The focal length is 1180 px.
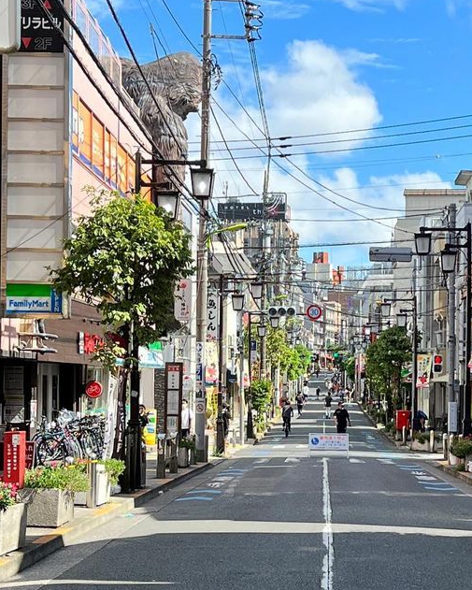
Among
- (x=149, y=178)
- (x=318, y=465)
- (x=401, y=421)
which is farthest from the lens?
(x=401, y=421)

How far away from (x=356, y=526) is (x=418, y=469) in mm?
19109

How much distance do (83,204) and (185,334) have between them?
24616 mm

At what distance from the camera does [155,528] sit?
17.5m

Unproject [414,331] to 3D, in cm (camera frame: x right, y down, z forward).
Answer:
(918, 188, 6044)

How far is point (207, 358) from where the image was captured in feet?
225

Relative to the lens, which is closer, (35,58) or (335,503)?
(335,503)

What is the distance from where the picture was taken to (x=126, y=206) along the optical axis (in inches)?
895

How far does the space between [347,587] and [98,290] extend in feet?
39.3

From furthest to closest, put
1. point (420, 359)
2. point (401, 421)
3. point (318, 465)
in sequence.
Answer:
point (420, 359) → point (401, 421) → point (318, 465)

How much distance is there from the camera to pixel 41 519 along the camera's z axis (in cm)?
1623

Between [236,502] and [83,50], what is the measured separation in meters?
15.8

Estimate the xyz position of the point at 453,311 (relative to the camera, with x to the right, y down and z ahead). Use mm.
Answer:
(8509, 662, 45785)

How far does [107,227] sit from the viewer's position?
73.2ft

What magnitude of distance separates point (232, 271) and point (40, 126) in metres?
45.6

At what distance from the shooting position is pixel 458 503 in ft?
75.7

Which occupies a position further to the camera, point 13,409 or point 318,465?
point 318,465

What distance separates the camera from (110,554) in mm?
14528

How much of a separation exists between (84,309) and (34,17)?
332 inches

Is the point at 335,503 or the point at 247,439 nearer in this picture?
the point at 335,503

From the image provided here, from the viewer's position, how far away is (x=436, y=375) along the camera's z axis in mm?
72274

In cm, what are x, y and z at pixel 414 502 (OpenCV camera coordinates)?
(342, 397, 2256)

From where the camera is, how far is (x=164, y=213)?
24045 millimetres
